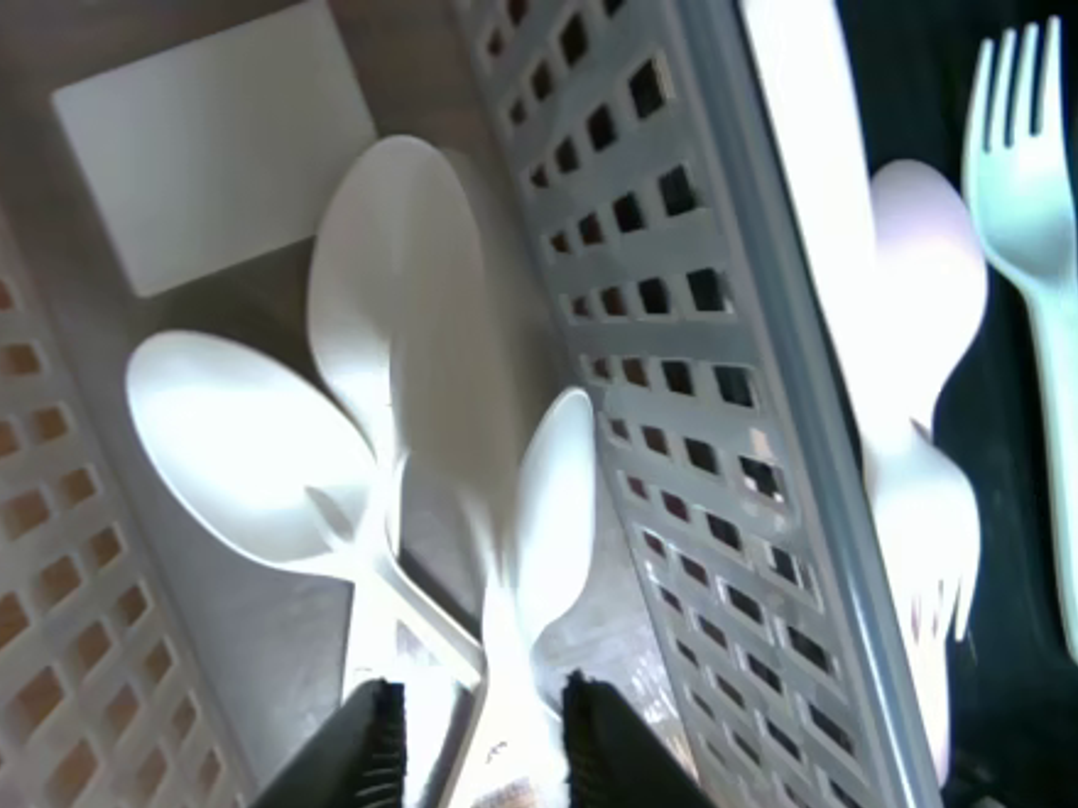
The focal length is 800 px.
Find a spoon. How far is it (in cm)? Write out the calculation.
Location: (256, 449)
Edges: (145, 342), (479, 676)
Apparent span = sqrt((479 - 145)^2 + (676 - 342)^2) = 472 px
Real span ≈ 10.6 cm
Distance = focal length * real span / apparent span = 800 * 10.6 / 472 = 18.0 cm
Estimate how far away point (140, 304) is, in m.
0.170
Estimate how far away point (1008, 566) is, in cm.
20.0
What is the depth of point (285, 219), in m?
0.171
